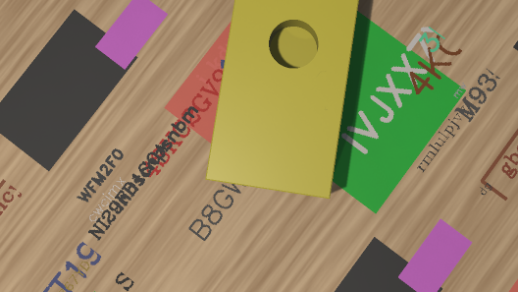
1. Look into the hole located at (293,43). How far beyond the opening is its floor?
1.3 cm
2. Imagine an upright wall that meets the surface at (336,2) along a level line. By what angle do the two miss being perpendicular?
0°
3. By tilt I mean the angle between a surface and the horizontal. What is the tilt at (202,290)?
0°
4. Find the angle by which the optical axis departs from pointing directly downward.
4°
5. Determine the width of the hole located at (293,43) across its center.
2.1 cm
